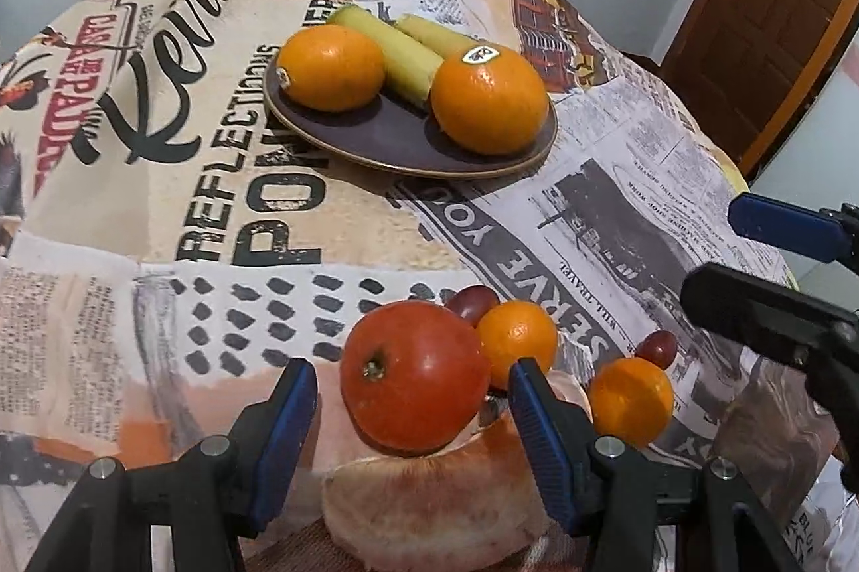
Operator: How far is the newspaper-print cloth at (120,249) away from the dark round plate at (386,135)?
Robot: My estimate is 15.6 centimeters.
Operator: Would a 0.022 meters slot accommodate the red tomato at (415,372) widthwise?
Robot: no
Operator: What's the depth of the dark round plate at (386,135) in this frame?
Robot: That's 22.7 centimeters.
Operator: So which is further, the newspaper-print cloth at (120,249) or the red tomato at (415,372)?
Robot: The farther one is the newspaper-print cloth.
